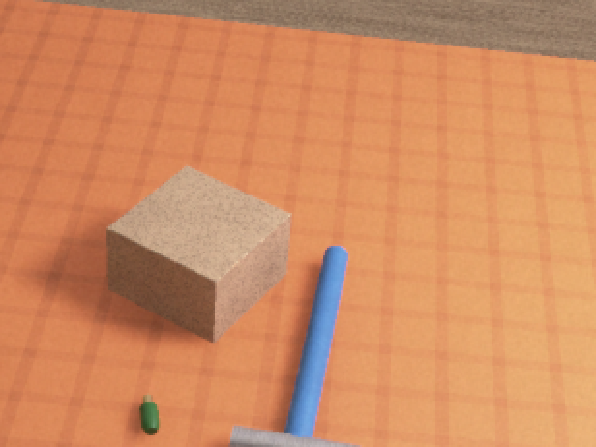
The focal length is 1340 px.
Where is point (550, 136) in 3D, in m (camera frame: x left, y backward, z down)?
(-0.294, -1.563, -0.101)

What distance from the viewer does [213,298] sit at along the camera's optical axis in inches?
48.02

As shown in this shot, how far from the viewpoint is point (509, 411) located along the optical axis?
1.212m

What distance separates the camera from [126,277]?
127.6 centimetres

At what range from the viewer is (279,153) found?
149.7 cm

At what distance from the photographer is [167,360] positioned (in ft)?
4.045

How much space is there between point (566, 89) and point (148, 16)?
20.79 inches

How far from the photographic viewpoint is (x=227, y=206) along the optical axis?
129.2 centimetres

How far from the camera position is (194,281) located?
1222mm

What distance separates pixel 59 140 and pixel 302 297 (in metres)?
0.357

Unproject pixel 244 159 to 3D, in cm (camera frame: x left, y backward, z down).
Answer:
(5.8, -148.4, -7.0)

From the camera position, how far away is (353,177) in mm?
1474
